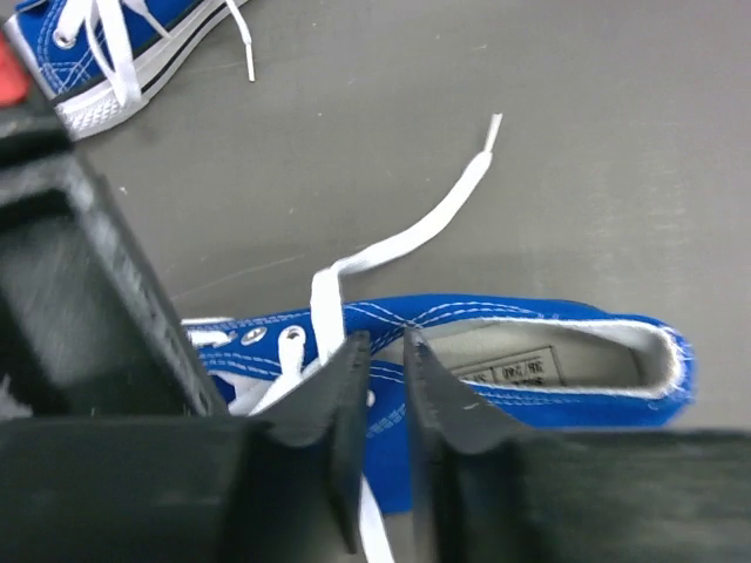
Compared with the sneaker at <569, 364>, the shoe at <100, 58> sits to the left in the photo.
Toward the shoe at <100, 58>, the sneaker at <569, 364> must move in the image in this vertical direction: up.
